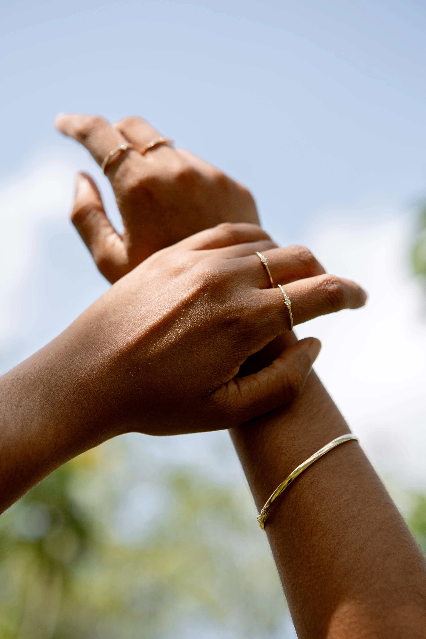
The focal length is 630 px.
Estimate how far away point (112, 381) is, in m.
0.262
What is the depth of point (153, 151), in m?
0.383
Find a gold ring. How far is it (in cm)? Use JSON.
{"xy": [287, 304], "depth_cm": 28.6}
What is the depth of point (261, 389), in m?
0.282
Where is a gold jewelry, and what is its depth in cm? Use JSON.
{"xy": [297, 472], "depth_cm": 27.2}
